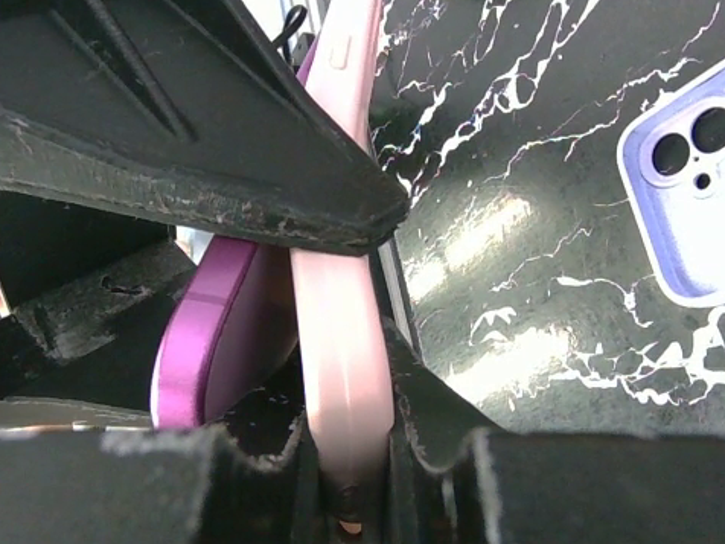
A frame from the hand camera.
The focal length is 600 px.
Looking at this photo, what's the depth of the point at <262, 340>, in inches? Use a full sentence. The camera sees the point at <262, 340> at a depth of 3.9 in.
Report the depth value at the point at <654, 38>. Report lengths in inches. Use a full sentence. Measured from the camera, the point at <654, 38> is 9.2 in away.
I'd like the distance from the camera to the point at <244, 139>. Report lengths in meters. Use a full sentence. The distance from the camera to the point at <244, 139> is 0.097 m.
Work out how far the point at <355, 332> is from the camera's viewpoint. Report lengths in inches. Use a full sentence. From the viewpoint of this photo, the point at <355, 332> is 3.3 in away.
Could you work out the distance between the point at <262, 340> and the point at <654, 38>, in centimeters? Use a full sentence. A straight line from the point at <262, 340> to the point at <654, 38> would be 21.7 cm long.
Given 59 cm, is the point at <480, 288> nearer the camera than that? yes
